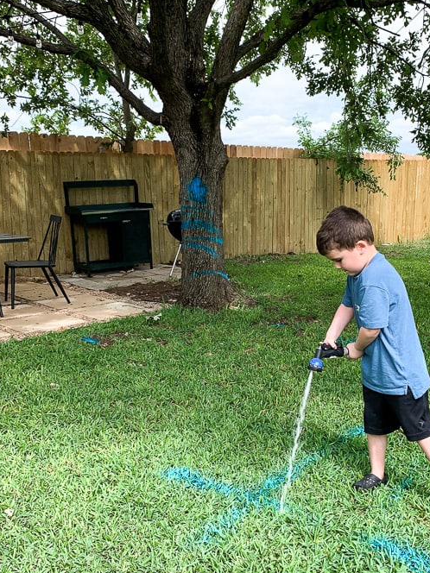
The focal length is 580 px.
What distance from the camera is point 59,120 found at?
1173 centimetres

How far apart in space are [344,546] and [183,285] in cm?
471

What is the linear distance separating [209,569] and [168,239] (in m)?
8.65

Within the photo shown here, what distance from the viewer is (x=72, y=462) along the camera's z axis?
9.92 feet

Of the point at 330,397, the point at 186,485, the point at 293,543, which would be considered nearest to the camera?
the point at 293,543

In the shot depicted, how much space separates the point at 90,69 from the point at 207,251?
216cm

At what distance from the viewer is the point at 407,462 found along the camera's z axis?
2.94m

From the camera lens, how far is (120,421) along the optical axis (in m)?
3.55

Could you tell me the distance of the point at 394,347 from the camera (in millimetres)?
2468

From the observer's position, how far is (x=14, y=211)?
8753 millimetres

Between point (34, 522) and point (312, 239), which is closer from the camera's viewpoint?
point (34, 522)

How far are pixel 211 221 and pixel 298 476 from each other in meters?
4.23

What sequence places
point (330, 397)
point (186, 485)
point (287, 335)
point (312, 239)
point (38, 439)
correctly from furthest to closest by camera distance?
1. point (312, 239)
2. point (287, 335)
3. point (330, 397)
4. point (38, 439)
5. point (186, 485)

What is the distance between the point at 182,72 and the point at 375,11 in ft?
8.10

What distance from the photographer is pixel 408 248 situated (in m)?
12.6

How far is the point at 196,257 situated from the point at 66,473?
3.94 metres

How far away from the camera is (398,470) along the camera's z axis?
112 inches

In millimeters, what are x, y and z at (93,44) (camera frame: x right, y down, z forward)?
(-1921, -3846, 9847)

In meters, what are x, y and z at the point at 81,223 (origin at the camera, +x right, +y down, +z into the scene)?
(-2.06, -0.96, 9.35)

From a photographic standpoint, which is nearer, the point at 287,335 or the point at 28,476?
the point at 28,476

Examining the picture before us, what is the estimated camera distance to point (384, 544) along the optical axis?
2.25m

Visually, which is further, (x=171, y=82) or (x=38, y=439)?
(x=171, y=82)

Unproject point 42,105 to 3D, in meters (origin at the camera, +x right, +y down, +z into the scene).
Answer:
(-2.77, -2.91, 9.94)
